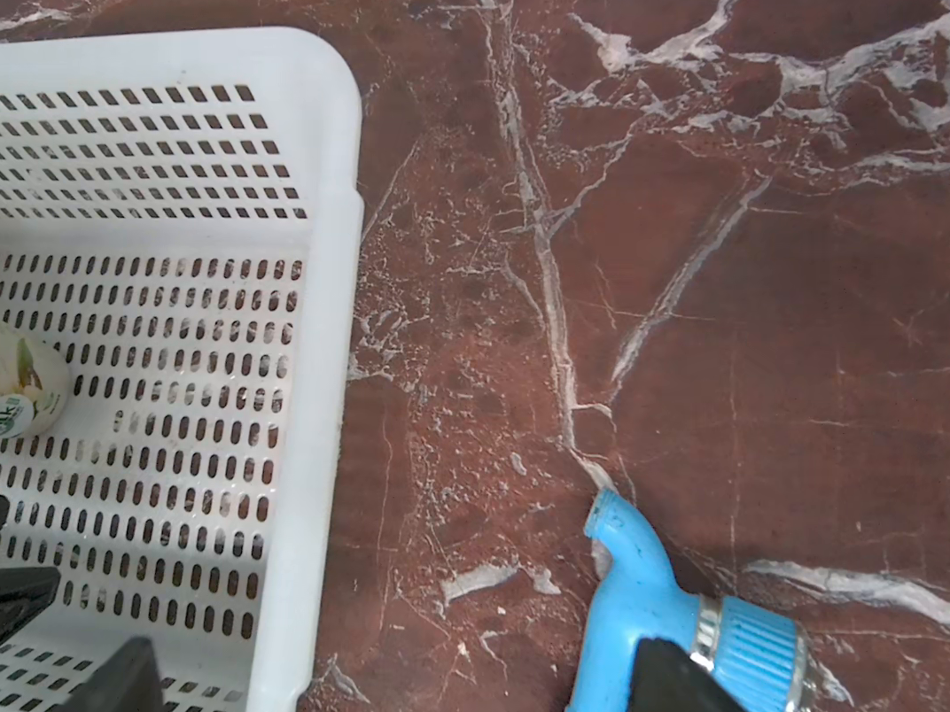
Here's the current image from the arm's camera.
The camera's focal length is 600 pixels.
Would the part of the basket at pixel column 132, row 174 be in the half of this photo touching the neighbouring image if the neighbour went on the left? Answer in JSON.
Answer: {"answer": "yes"}
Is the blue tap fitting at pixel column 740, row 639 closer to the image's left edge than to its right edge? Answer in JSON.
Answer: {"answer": "no"}
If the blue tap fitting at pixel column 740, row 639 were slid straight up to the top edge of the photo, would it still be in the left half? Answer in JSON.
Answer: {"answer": "no"}
